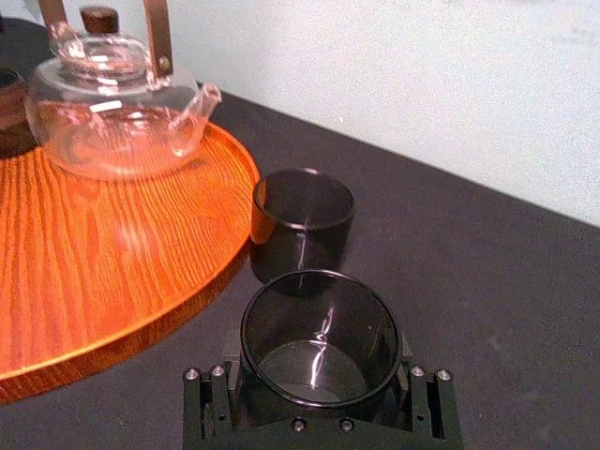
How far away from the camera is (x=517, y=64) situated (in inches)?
12.81

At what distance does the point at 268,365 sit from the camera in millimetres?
188

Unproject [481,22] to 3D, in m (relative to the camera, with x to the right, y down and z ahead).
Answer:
(0.160, -0.186, 0.325)

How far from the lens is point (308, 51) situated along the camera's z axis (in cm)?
42.6

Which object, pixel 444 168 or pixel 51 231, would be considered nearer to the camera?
pixel 51 231

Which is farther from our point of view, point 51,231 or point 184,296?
point 51,231

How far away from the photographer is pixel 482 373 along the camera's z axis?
0.701ft

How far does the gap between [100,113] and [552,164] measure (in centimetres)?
39.9

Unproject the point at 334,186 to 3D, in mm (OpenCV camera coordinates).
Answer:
(22, -31, 256)

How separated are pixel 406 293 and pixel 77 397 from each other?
0.202 metres

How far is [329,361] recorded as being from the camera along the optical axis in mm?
191

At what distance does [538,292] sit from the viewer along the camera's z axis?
0.270 meters

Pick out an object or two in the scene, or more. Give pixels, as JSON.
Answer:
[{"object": "glass", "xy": [320, 329]}]

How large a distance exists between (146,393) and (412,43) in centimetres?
37.3

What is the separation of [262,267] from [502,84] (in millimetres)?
282

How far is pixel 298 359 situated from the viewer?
0.190 m

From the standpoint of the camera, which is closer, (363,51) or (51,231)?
(51,231)

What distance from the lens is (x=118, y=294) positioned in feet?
0.745
